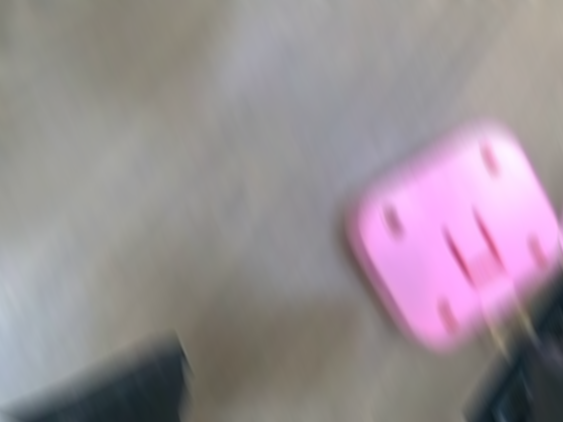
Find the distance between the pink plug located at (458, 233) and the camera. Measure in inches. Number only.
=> 8.1
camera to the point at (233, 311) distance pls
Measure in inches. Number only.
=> 8.2
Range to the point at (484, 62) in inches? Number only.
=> 9.0
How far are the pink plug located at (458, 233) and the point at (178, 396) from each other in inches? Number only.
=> 4.1
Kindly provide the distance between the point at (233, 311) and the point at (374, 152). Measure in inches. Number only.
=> 2.8
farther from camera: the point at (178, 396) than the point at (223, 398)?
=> no
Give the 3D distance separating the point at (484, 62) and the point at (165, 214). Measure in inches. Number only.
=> 4.8
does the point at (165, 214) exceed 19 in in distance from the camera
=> no
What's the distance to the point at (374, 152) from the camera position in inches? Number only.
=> 8.6
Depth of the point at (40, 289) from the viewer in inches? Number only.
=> 7.8
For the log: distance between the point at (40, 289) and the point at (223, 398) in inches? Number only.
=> 2.5
